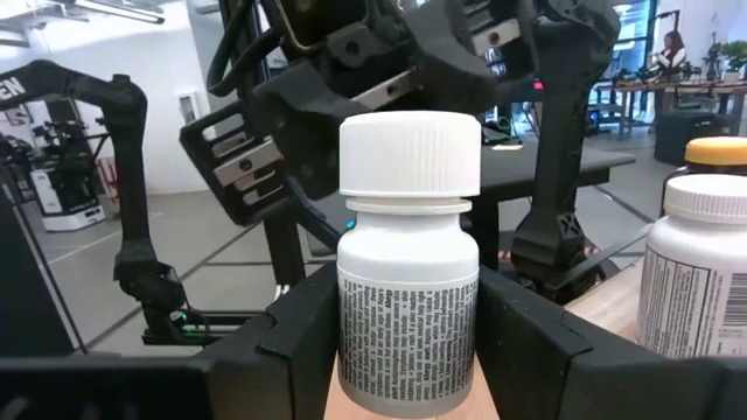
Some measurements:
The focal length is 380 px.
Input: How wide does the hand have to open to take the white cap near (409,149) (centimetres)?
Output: 1.8 cm
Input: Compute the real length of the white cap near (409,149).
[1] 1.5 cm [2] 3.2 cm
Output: 2
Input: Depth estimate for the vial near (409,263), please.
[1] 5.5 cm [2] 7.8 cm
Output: 2
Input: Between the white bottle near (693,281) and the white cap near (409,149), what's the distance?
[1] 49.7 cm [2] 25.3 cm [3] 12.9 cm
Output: 2
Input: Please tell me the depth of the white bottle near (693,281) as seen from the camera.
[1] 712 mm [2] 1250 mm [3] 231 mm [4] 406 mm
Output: 3
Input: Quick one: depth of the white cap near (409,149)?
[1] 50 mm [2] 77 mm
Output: 2
